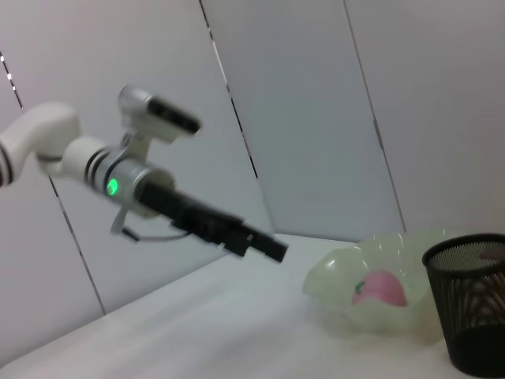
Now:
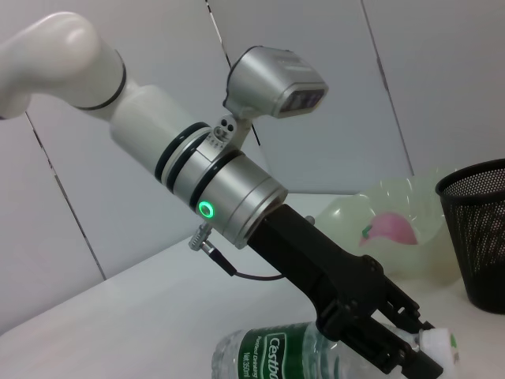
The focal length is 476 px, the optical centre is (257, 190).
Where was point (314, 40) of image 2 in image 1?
[315, 98]
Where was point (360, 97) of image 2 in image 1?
[357, 153]
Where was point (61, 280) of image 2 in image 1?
[62, 313]
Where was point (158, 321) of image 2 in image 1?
[158, 363]
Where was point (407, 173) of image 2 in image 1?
[399, 226]
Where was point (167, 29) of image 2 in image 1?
[177, 76]
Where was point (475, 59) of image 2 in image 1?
[463, 131]
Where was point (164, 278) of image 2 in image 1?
[163, 317]
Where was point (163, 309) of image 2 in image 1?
[163, 350]
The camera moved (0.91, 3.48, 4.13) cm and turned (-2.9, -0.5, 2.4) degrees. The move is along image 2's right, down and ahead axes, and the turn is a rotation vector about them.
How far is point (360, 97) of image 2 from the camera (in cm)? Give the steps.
Same point in image 1: (357, 153)
Lens distortion: small
With the camera's turn undone = (357, 153) rotated by (2.9, 0.5, -2.4) degrees = (360, 124)
Parallax in y = 124 - 97 = 27 px
Pixels from centre = 124 - 190 = -66 px
Depth = (focal length × move down - pixels from centre × move ahead) / parallax = (476 × 3.48 - (-66) × 4.13) / 27 = (1656.48 - (-272.58)) / 27 = 1929.06 / 27 = 71.4 cm
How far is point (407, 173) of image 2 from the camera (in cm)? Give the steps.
Same point in image 1: (399, 226)
Lens distortion: small
With the camera's turn undone = (399, 226) rotated by (2.9, 0.5, -2.4) degrees = (404, 196)
Parallax in y = 196 - 173 = 23 px
Pixels from centre = 196 - 190 = 6 px
Depth = (focal length × move down - pixels from centre × move ahead) / parallax = (476 × 3.48 - 6 × 4.13) / 23 = (1656.48 - 24.78) / 23 = 1631.7 / 23 = 70.9 cm
